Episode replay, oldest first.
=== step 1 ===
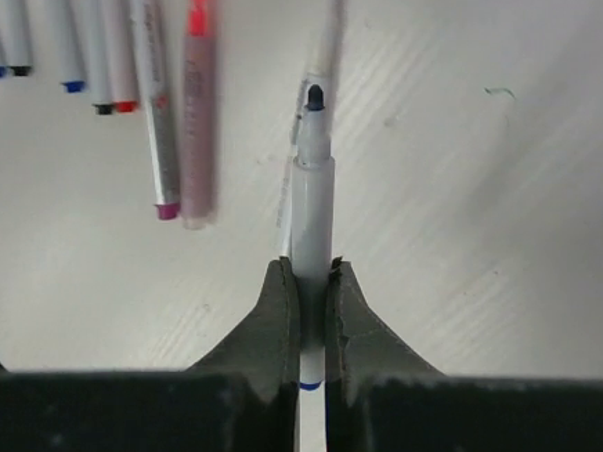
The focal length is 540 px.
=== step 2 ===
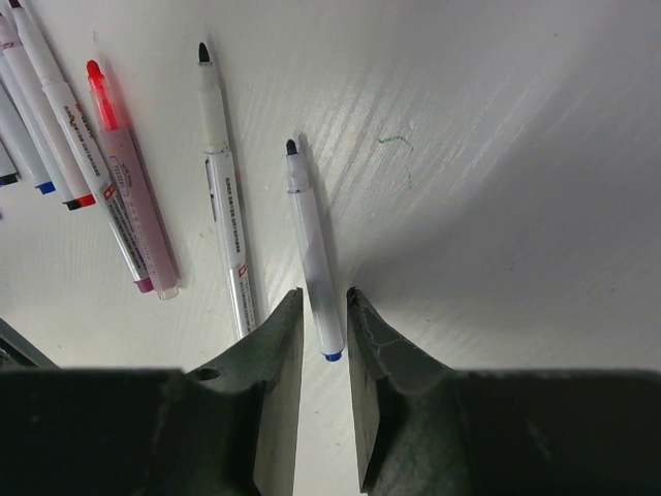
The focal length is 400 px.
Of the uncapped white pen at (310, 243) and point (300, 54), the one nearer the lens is point (300, 54).
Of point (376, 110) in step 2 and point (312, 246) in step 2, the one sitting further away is point (312, 246) in step 2.
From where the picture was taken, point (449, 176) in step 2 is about 115 millimeters away.
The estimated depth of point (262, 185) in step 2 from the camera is 147 millimeters.
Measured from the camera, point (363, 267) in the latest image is 142 millimeters away.
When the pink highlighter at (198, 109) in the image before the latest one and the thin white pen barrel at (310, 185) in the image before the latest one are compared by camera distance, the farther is the pink highlighter.
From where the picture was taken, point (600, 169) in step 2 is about 97 millimeters away.
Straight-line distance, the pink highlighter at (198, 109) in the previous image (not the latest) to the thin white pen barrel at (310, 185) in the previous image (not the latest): 121 millimeters.
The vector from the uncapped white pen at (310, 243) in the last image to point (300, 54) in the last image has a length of 61 millimeters.
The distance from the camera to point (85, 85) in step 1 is 249 millimeters.
